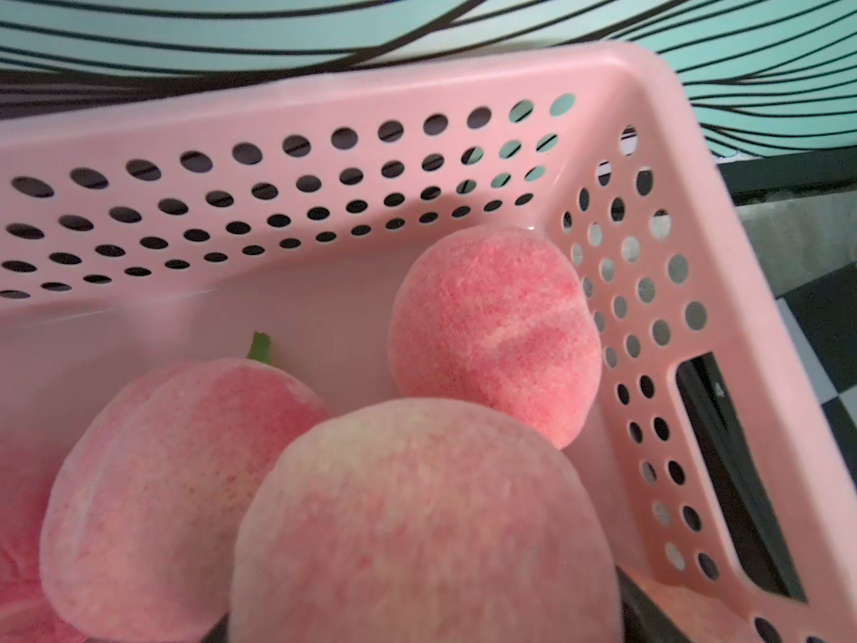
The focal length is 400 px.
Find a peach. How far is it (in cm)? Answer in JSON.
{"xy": [425, 582], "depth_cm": 5.9}
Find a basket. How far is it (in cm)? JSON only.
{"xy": [95, 246], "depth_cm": 13.6}
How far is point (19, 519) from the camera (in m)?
0.10
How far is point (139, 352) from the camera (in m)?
0.16
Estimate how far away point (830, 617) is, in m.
0.10
